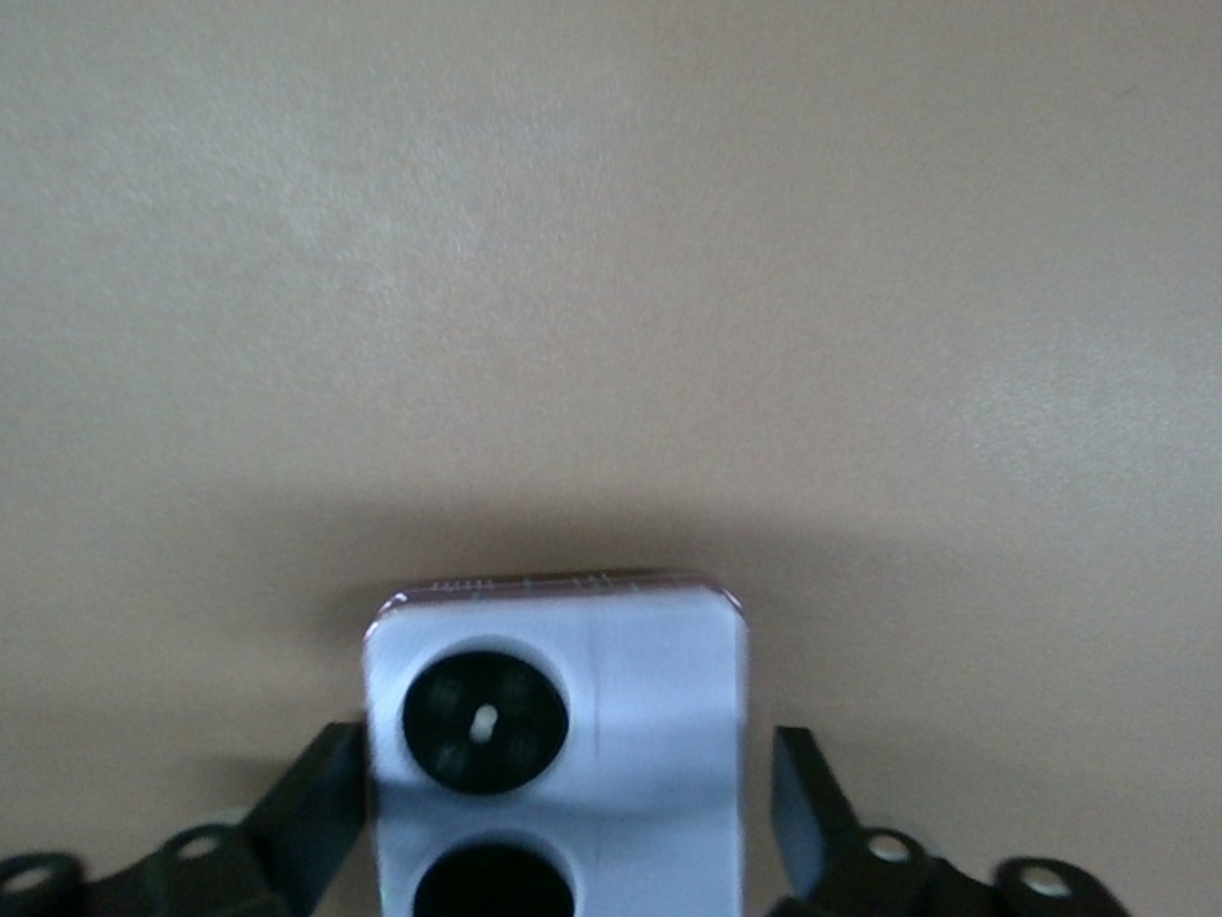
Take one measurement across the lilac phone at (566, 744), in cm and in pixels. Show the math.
Real size ≈ 6.9 cm
Edges: (371, 744), (741, 744)
Apparent size = 741 - 371 = 370 px
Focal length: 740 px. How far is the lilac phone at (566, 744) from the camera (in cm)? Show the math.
Depth = focal length × real size / apparent size = 740 × 6.9 / 370 = 13.8 cm
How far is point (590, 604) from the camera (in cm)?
13.7
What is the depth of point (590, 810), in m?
0.139
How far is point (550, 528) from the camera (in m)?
0.159
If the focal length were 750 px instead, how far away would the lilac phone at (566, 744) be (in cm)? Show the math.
Depth = focal length × real size / apparent size = 750 × 6.9 / 370 = 14.0 cm
